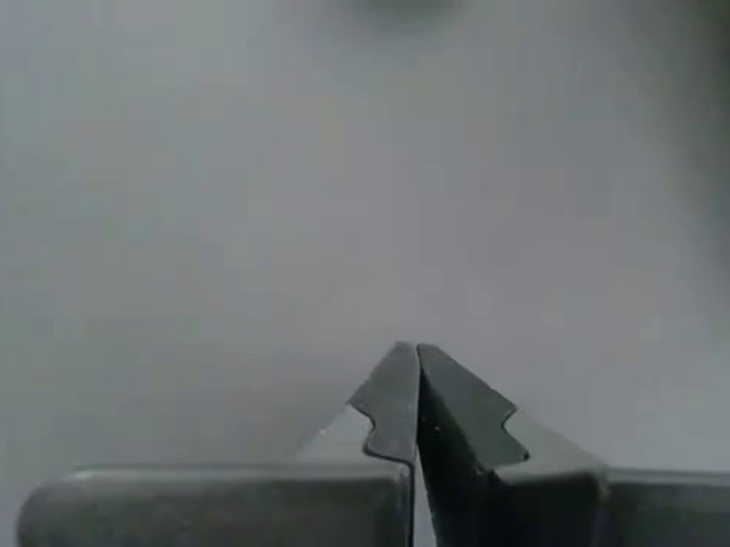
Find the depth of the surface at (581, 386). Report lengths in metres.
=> 0.169
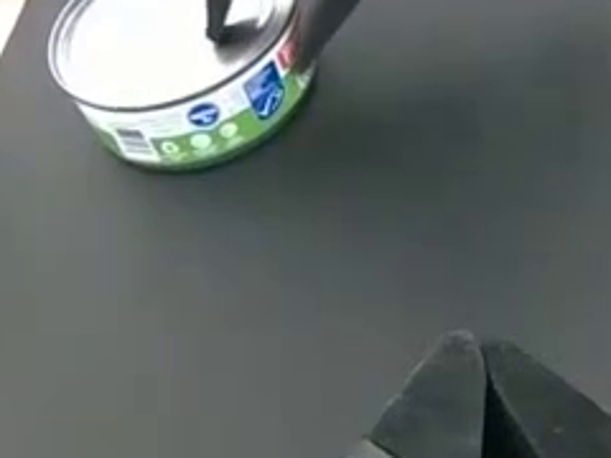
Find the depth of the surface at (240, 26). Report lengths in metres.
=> 0.269
